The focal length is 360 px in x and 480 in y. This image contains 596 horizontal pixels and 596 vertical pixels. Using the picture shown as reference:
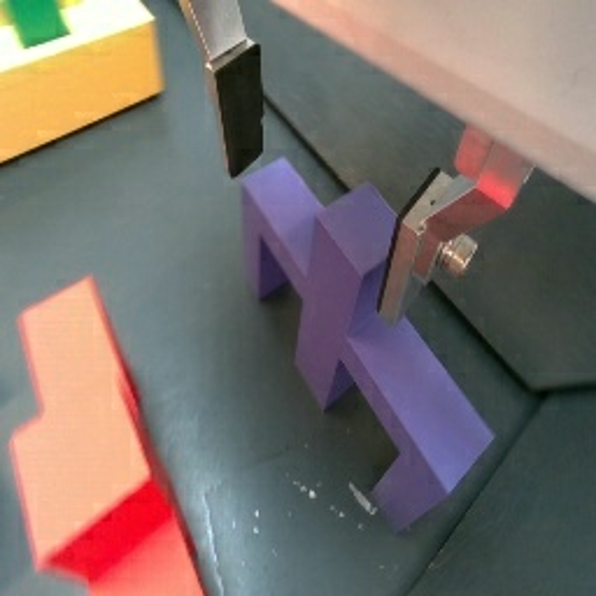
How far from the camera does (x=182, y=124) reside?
331 mm

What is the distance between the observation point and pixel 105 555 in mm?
112

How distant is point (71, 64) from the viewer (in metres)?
0.284

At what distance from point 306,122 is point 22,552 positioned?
0.293 meters

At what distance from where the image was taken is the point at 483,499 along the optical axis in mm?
195

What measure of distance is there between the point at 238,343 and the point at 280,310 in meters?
0.034

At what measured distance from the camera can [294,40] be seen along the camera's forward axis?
12.91 inches

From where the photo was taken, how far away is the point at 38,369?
0.147m

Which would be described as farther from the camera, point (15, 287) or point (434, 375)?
point (15, 287)

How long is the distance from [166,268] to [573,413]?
0.877 ft

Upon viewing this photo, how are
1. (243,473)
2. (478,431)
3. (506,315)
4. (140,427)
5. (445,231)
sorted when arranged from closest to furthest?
(445,231) → (140,427) → (478,431) → (243,473) → (506,315)

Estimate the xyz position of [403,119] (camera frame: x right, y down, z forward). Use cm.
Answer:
(8.5, -10.1, 27.4)

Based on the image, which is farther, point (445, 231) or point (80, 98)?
point (80, 98)

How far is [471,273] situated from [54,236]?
0.297 m

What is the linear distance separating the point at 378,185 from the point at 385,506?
0.581 ft

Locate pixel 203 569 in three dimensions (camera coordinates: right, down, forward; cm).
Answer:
(-4.4, 10.1, 17.9)

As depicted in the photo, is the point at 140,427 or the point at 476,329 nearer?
the point at 140,427

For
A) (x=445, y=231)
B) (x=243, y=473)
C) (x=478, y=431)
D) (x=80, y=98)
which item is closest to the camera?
(x=445, y=231)

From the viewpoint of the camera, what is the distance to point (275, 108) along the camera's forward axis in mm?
350

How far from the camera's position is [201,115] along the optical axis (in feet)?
1.112

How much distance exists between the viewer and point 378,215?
6.11 inches

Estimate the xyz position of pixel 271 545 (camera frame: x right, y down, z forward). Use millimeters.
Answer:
(-10, 96, 186)

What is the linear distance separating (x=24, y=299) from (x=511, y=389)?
1.066ft
